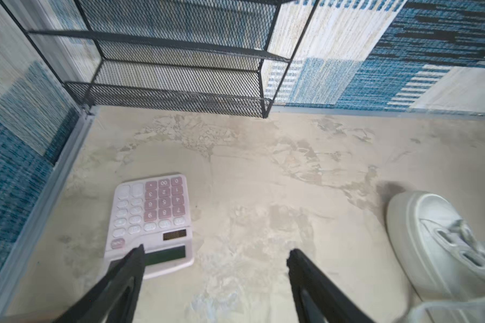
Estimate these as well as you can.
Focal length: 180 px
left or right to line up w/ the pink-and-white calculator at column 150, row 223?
left

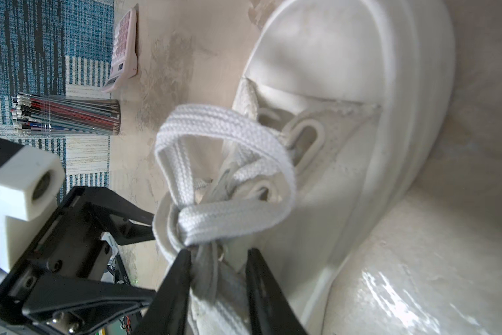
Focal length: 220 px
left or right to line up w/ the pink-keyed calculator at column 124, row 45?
left

